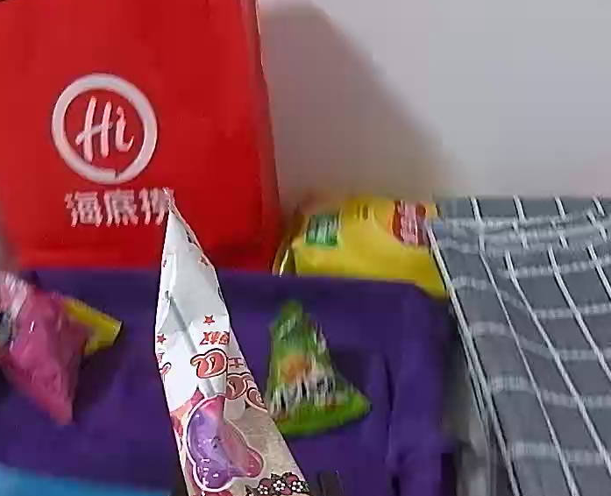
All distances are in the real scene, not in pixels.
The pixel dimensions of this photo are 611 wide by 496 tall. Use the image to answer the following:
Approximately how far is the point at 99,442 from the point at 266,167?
9.02 inches

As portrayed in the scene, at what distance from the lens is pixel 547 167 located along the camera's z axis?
496mm

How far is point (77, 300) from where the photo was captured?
42.5cm

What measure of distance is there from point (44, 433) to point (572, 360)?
1.180ft

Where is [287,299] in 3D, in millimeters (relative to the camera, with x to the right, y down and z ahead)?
(-14, 39, 406)

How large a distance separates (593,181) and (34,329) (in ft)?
1.710

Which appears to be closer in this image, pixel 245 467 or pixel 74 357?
pixel 245 467

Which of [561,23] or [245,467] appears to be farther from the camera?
[561,23]

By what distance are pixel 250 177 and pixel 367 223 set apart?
117mm

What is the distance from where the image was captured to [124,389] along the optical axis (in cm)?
34.9

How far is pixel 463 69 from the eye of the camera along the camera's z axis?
0.458m

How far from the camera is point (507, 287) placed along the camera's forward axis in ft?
1.250

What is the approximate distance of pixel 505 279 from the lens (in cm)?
39.2

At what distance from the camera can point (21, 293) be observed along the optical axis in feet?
1.095

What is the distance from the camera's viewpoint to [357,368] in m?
0.358

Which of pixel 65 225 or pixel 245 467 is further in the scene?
pixel 65 225

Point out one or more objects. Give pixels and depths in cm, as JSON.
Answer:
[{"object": "yellow snack bag", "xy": [361, 244], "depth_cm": 43.1}, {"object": "long pink bear-print snack packet", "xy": [238, 471], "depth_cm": 9.5}]

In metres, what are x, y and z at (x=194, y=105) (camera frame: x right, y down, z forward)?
(-0.073, -0.099, 0.356)
